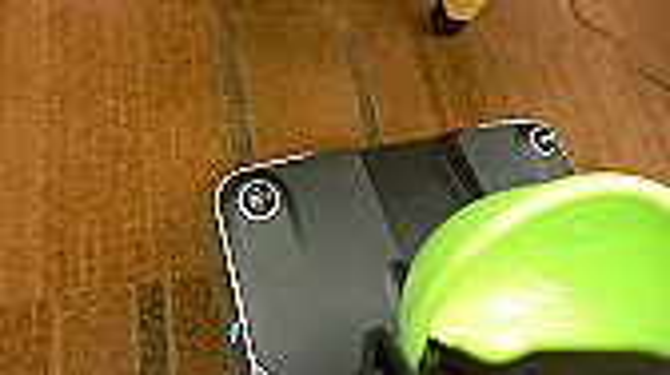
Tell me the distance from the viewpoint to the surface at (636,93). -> approximately 53.8 inches
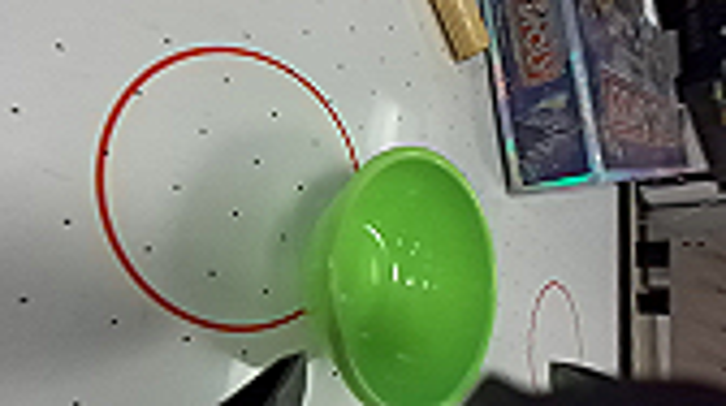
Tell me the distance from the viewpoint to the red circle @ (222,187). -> approximately 6.4 inches
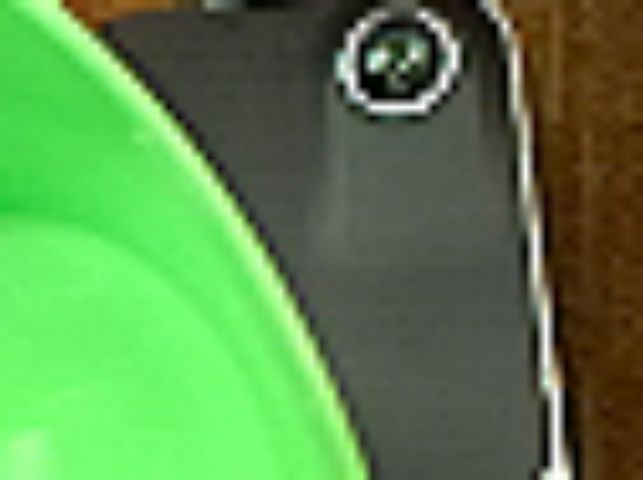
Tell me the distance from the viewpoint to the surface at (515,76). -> approximately 18.1 inches
